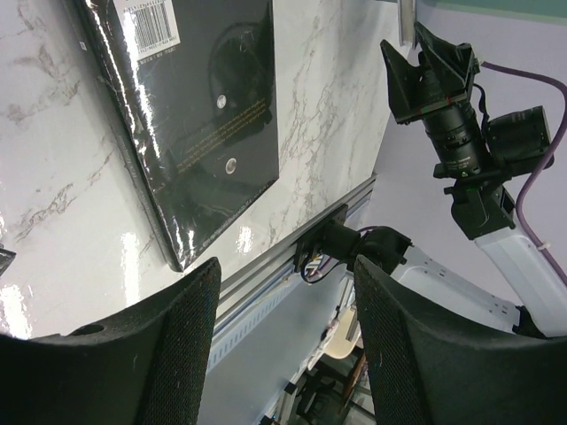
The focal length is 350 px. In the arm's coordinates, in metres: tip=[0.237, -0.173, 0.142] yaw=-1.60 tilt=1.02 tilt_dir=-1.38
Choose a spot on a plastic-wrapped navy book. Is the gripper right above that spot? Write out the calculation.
Plastic-wrapped navy book: pixel (188, 64)
Going straight down, the gripper lands at: (90, 168)
Gap right in the image ≈ 0.071 m
Gap up in the image ≈ 0.045 m
Image right, in the arm's axes = (cos(yaw), sin(yaw)) = (cos(-1.60), sin(-1.60)) = (-0.029, -1.000)
Image up, in the arm's axes = (-sin(yaw), cos(yaw)) = (1.000, -0.029)
Move = gap right × image right + gap up × image up = 0.071 × (-0.029, -1.000) + 0.045 × (1.000, -0.029) = (0.043, -0.072) m
Target = tip + move = (0.237, -0.173) + (0.043, -0.072) = (0.280, -0.245) m
Distance to move = √(0.043² + (-0.072)²) = 0.084 m
Lined up (within 0.02 m)? 0.084 ≥ 0.02, so no
